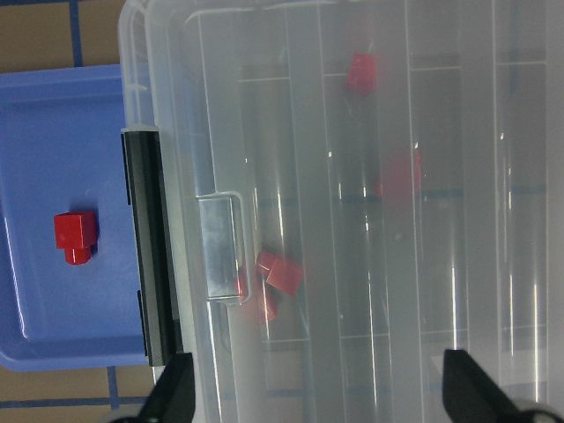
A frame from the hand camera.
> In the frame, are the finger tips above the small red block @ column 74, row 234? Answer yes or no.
No
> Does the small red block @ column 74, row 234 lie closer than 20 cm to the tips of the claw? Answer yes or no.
No
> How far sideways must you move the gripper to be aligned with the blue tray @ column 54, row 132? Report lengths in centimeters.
Left by 27.4 cm
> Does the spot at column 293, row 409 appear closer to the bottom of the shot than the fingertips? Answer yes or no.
Yes
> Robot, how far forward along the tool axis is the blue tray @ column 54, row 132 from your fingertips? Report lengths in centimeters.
31.2 cm
